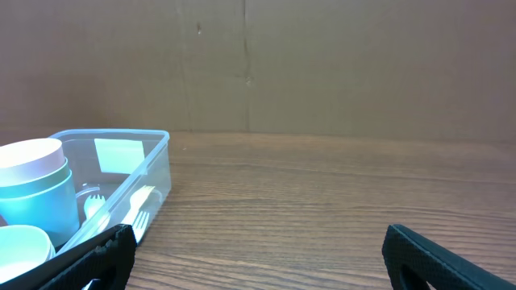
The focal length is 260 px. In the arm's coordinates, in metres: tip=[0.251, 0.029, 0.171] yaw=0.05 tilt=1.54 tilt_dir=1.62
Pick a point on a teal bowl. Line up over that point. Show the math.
Teal bowl: pixel (38, 184)
Where the gripper would land: below the picture
Gap right in the picture ~ -0.236 m
Gap up in the picture ~ 0.160 m
Picture right, in the arm's axes = (cos(yaw), sin(yaw)) = (cos(0.05), sin(0.05)) = (0.999, 0.050)
Picture up, in the arm's axes = (-sin(yaw), cos(yaw)) = (-0.050, 0.999)
Move = gap right * picture right + gap up * picture up = -0.236 * (0.999, 0.050) + 0.160 * (-0.050, 0.999) = (-0.244, 0.148) m
New position = tip + move = (0.251, 0.029) + (-0.244, 0.148) = (0.007, 0.177) m
Distance to move = sqrt((-0.244)**2 + 0.148**2) = 0.285 m
Lined up before moving (within 0.02 m)? 0.285 >= 0.02, so no
